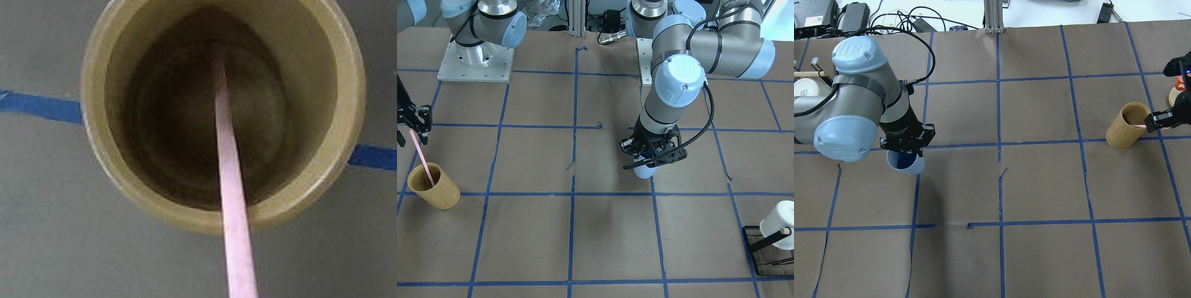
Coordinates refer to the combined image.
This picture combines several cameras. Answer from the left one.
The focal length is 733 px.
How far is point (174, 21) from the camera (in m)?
0.259
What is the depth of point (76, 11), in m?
0.335
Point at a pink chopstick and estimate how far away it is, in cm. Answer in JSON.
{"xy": [238, 259], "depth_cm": 18.4}
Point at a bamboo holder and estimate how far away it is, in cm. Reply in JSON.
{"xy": [350, 108], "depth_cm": 21.0}
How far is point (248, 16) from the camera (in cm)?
26.3
